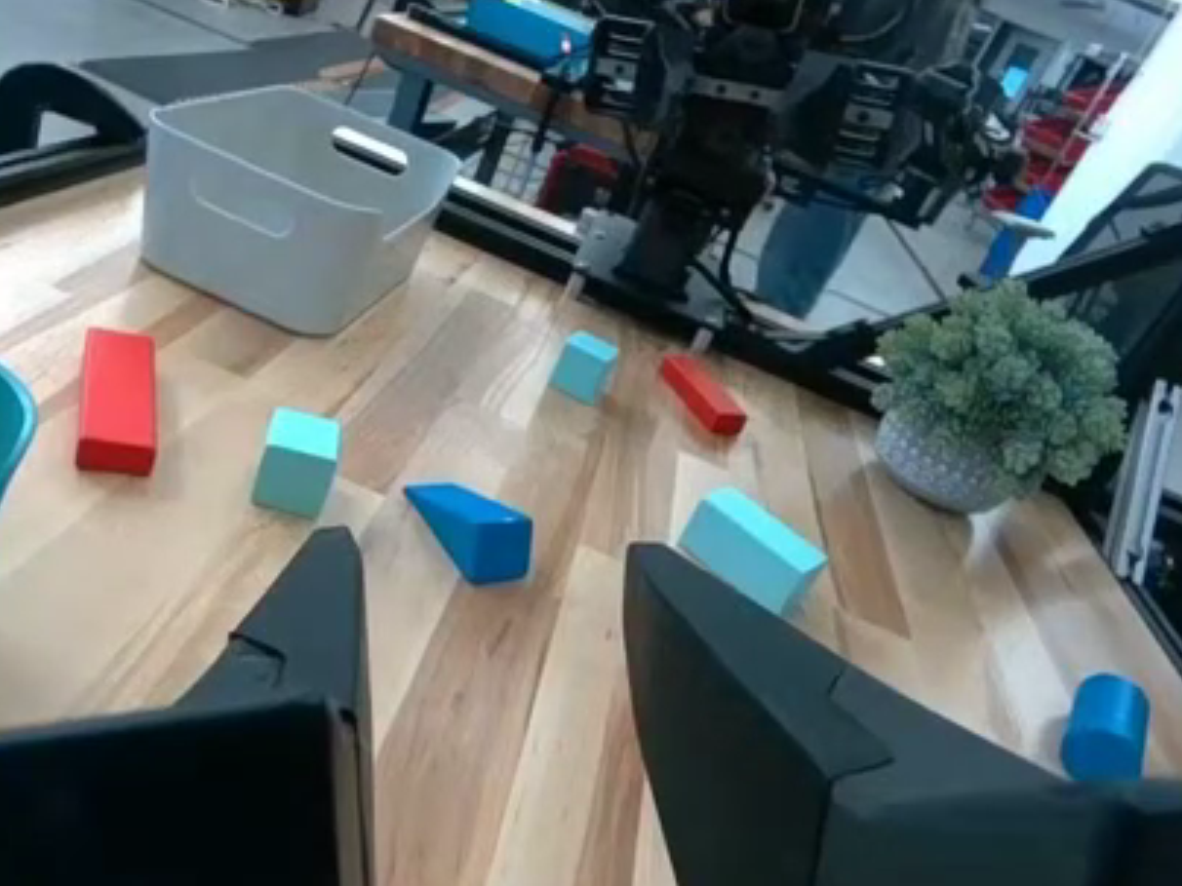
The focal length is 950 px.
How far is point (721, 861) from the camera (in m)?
0.073
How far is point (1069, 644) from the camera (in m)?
0.535
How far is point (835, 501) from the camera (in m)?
0.587
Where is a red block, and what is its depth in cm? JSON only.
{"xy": [706, 402], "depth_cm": 62.1}
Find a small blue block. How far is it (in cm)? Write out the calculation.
Location: (487, 533)
Endpoints: (418, 513), (528, 561)
Apparent size = sqrt((528 - 418)**2 + (561 - 513)**2) = 120 px
Physical size ~ 5.3 cm
Distance from the camera = focal length * physical size / apparent size = 950 * 5.3 / 120 = 42.0 cm
